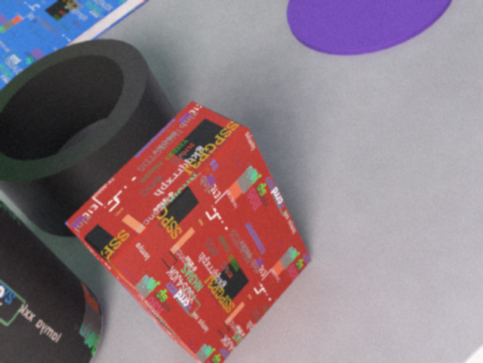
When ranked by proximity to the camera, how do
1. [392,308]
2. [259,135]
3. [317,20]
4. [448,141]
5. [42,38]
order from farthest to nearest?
[42,38], [317,20], [259,135], [448,141], [392,308]

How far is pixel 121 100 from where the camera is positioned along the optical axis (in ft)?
1.07

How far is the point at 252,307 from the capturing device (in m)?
0.27

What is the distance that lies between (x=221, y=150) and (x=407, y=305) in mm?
101

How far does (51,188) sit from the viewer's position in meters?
0.32

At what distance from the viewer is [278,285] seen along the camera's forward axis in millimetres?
277

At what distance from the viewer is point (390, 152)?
0.31 metres

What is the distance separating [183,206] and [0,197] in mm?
212

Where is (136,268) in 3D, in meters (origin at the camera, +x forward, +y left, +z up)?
(0.215, 0.034, -0.029)

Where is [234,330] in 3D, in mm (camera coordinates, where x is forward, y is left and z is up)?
(268, 3, -61)

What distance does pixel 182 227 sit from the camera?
0.729 feet

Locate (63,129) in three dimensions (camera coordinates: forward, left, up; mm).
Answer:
(397, 108, 31)

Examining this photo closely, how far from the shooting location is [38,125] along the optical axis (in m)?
0.38

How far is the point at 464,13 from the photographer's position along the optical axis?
35.4cm

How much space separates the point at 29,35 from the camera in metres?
0.48

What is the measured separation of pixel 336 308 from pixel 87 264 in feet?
0.44

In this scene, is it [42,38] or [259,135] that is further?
[42,38]

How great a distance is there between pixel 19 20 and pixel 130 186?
0.33 m

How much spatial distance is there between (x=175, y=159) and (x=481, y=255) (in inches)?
5.12

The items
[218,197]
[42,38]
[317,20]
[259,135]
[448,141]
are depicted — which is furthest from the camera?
[42,38]

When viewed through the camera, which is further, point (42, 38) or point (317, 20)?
point (42, 38)

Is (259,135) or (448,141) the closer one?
(448,141)

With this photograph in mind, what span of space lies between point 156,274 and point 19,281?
0.06 metres
